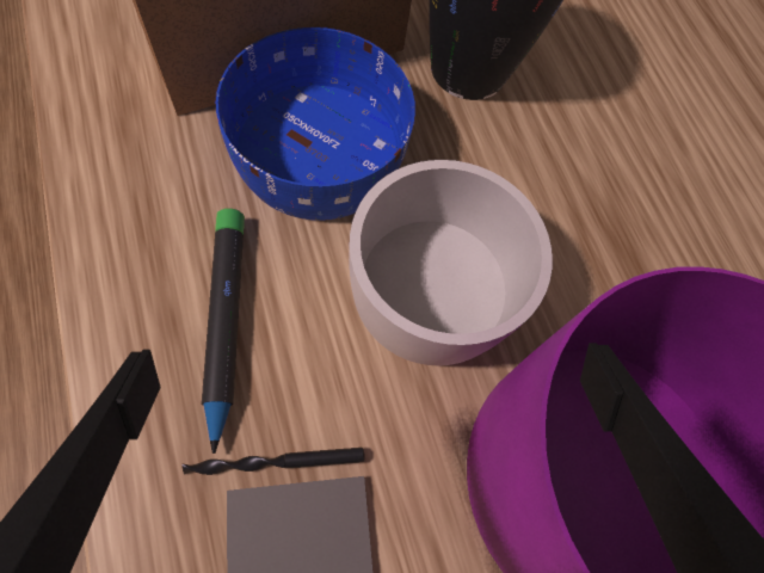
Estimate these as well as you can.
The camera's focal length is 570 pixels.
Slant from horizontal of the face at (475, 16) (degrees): 83 degrees
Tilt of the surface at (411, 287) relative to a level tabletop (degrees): 0 degrees
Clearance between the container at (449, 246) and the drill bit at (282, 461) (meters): 0.048 m
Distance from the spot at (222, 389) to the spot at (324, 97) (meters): 0.186 m
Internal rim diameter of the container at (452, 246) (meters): 0.084 m
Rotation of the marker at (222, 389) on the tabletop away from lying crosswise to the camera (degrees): 88 degrees
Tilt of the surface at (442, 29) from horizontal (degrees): 80 degrees
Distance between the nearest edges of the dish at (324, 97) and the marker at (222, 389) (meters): 0.013 m
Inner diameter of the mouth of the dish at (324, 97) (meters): 0.100 m
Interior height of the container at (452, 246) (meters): 0.047 m
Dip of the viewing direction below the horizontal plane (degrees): 67 degrees
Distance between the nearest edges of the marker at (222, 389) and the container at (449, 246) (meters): 0.056 m
